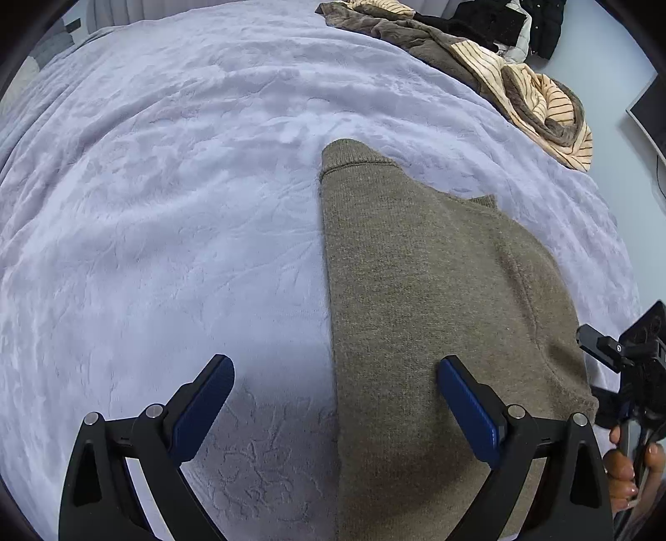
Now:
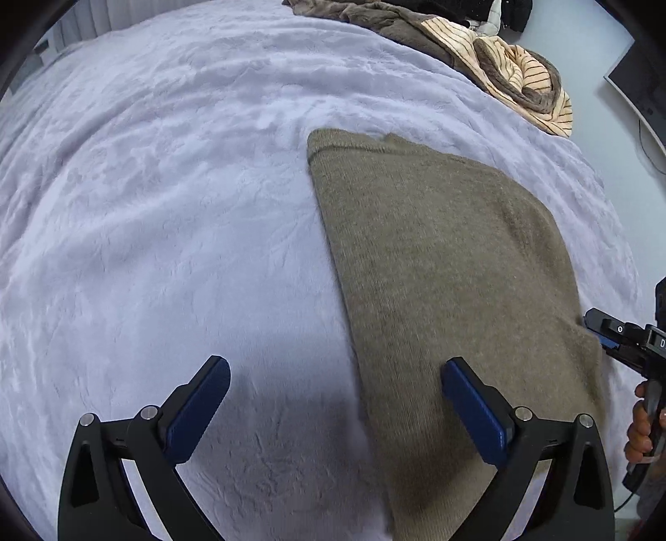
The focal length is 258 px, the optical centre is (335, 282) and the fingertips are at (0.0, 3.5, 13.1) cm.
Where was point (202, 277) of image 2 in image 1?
[213, 286]
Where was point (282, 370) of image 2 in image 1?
[282, 384]
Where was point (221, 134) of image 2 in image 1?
[244, 143]
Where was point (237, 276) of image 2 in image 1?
[247, 288]
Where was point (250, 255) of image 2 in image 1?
[263, 270]
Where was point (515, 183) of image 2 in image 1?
[517, 226]
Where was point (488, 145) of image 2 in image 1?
[507, 177]
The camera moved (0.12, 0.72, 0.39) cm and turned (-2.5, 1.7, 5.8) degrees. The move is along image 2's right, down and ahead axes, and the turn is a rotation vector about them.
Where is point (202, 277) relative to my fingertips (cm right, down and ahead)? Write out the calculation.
Same point in image 1: (213, 286)
Lens distortion: too large to triangulate
Estimated depth ~ 14.7 cm
Right of the camera ~ -8.4 cm
Down from the camera ~ -0.3 cm
From the fingertips = (right, down, depth) - fingertips = (-8.4, -0.3, 14.7) - (0.0, 3.5, 13.1) = (-8.4, -3.8, 1.6) cm
Between the fingers? no
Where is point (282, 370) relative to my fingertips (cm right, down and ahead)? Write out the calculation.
Same point in image 1: (282, 384)
Lens distortion: small
With the camera's turn undone = (282, 384) rotated by (2.5, -1.7, -5.8) degrees = (285, 377)
Parallax in y = 377 - 370 = 7 px, too small to triangulate
Estimated depth ~ 13.8 cm
Right of the camera ~ -3.0 cm
Down from the camera ~ 5.0 cm
From the fingertips = (right, down, depth) - fingertips = (-3.0, 5.0, 13.8) - (0.0, 3.5, 13.1) = (-3.0, 1.5, 0.7) cm
Between the fingers? maybe
